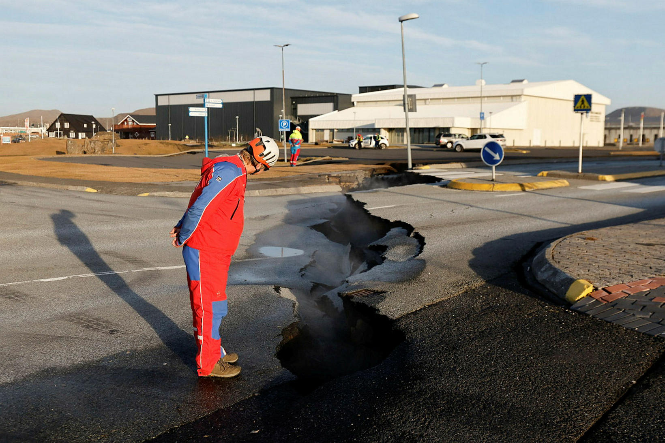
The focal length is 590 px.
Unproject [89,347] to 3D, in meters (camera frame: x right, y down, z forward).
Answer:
(-1.90, 0.99, 4.59)

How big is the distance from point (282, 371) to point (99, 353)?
4.70ft

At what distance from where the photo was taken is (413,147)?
58.2 metres

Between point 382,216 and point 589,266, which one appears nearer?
point 589,266

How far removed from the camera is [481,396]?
143 inches

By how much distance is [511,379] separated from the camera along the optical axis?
12.7 feet

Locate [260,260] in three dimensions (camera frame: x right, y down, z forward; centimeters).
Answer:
(-99, 53, 812)

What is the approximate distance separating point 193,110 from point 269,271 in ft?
48.7

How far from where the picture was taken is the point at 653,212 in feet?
38.4

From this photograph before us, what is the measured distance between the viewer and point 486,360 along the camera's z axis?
13.9ft

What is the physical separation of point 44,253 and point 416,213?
260 inches

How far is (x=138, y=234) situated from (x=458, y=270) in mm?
5464

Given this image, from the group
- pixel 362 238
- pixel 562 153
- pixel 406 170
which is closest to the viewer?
pixel 362 238

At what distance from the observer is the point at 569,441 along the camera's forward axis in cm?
311

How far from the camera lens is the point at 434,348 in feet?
14.7

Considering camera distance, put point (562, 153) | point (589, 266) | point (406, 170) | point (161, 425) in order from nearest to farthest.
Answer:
point (161, 425)
point (589, 266)
point (406, 170)
point (562, 153)

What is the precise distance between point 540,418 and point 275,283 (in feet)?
12.9

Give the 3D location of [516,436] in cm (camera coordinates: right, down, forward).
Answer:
(99, 116, 316)

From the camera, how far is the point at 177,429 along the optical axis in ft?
10.9

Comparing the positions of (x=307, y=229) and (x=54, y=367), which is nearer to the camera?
(x=54, y=367)

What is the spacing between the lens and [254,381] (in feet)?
13.2

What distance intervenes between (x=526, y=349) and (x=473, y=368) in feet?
1.94

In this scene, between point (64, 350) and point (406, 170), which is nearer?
point (64, 350)
